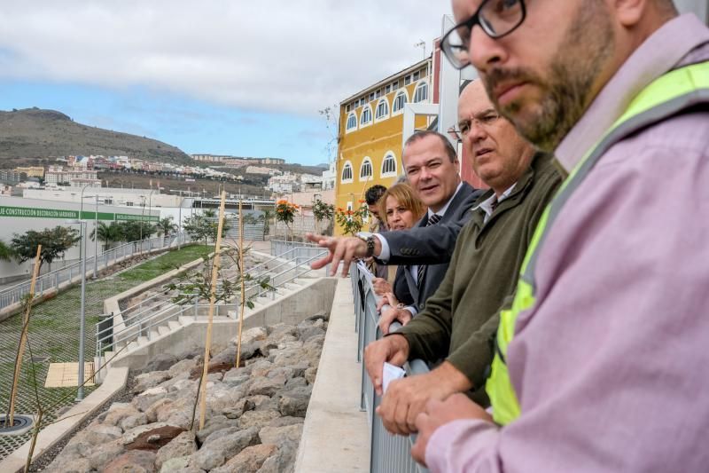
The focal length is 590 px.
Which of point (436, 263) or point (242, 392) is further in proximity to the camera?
point (242, 392)

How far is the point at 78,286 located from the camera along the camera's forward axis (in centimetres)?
3375

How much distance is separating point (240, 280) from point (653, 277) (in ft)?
33.9

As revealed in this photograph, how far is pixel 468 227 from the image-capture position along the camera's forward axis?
82.7 inches

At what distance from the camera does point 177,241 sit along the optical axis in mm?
55125

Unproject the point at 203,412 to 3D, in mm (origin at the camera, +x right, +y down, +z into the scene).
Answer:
(-1886, 2191, 7387)

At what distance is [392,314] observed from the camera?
8.92 feet

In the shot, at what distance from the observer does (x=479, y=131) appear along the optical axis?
2254mm

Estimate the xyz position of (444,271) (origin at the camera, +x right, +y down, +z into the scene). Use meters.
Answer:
(0.45, 0.17, 2.98)

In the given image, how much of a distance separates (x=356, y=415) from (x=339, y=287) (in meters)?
9.76

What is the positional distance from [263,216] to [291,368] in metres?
47.3

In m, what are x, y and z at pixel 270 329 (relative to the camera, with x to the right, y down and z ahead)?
(-2.11, 2.35, 14.91)

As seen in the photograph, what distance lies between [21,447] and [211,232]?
4300cm

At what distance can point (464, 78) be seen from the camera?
24.1 feet

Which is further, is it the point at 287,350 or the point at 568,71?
the point at 287,350

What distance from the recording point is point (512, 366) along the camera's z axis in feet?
2.81

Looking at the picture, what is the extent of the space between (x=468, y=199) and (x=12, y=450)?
10.9m

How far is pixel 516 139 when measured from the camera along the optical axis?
2.17 metres

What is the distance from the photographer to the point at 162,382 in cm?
1248

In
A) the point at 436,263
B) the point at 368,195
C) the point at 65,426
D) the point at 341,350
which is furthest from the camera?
the point at 65,426

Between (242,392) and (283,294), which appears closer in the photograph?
(242,392)

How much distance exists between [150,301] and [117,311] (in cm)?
444

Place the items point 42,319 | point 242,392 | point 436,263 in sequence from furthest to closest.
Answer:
point 42,319, point 242,392, point 436,263
